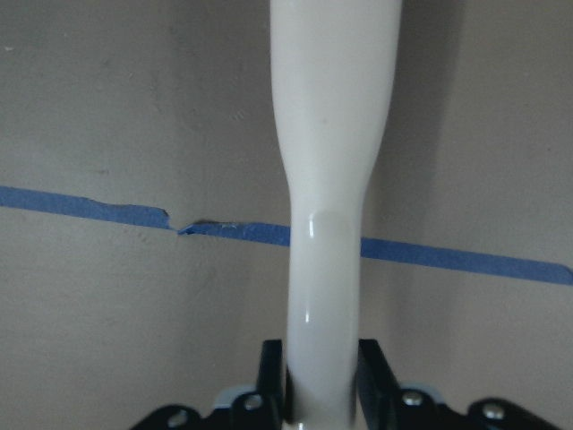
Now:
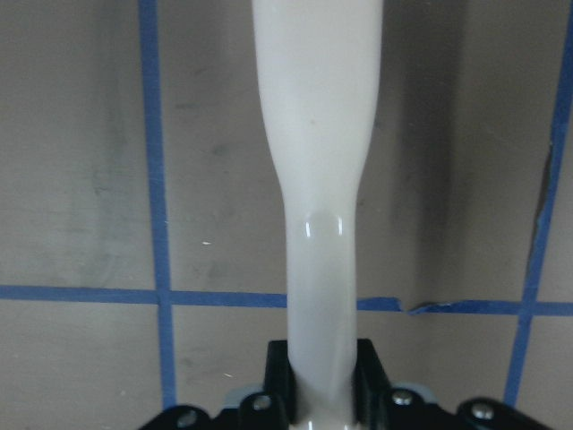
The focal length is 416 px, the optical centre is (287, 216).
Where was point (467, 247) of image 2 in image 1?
[259, 145]
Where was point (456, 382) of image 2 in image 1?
[250, 338]
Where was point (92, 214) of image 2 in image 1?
out of view
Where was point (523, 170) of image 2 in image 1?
hidden
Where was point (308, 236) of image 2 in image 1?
moved
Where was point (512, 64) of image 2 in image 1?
out of view
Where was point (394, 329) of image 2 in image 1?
[163, 254]
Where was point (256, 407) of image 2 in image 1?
on the gripper
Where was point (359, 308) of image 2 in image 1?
[114, 219]
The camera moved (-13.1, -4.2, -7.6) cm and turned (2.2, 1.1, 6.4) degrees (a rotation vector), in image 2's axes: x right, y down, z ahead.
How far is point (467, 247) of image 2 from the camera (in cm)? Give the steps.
Match in image 1: (259, 145)
Lens distortion: small
Corrected for the turn = (259, 145) rotated by (-2.2, -1.1, -6.4) degrees = (244, 165)
Shift in x = 244 − 467 = -223 px
Pixels from centre = 244 − 287 = -43 px
Depth = (focal length × move right − pixels from centre × move ahead) ÷ shift = (416 × (-13.1) − (-43) × (-7.6)) ÷ (-223) = (-5449.6 − 326.8) ÷ (-223) = -5776.4 ÷ (-223) = 25.9 cm
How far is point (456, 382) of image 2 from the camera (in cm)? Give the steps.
Match in image 1: (250, 338)
Lens distortion: small
Corrected for the turn = (250, 338) rotated by (-2.2, -1.1, -6.4) degrees = (256, 360)
Shift in x = 256 − 456 = -200 px
Pixels from centre = 256 − 287 = -31 px
Depth = (focal length × move right − pixels from centre × move ahead) ÷ shift = (416 × (-13.1) − (-31) × (-7.6)) ÷ (-200) = (-5449.6 − 235.6) ÷ (-200) = -5685.2 ÷ (-200) = 28.4 cm
